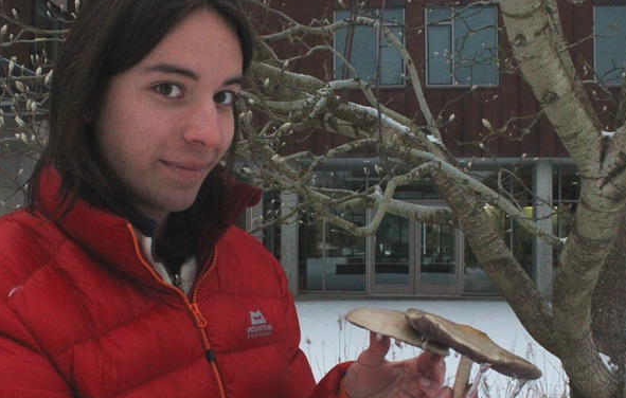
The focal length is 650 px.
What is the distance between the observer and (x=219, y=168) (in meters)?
1.69

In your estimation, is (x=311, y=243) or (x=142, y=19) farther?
(x=311, y=243)

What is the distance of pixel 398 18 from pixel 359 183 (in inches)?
150

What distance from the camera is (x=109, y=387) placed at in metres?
1.11

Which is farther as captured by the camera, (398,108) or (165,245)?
(398,108)

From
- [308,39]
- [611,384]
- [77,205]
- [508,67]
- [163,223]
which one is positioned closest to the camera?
[77,205]

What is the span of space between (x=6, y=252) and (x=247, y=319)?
0.55m

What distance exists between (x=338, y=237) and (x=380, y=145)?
13.6 m

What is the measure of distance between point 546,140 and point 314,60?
221 inches

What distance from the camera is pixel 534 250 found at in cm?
1562

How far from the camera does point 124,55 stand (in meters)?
1.21

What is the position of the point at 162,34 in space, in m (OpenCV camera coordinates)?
(-0.28, -0.31, 1.22)

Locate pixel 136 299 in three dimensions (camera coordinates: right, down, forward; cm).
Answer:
(-34, 19, 123)

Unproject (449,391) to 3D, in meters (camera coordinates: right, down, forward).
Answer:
(0.26, 0.36, 1.24)

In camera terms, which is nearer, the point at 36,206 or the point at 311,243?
the point at 36,206

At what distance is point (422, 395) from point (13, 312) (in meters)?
0.87

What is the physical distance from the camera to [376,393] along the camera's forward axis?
1.53 m

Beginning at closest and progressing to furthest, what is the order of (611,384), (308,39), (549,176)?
(611,384)
(308,39)
(549,176)

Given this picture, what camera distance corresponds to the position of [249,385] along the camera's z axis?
1.39 meters

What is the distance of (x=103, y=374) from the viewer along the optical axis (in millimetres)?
1101

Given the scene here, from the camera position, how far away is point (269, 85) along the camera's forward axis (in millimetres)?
3423

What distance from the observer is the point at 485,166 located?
621 inches

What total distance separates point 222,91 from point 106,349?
21.7 inches
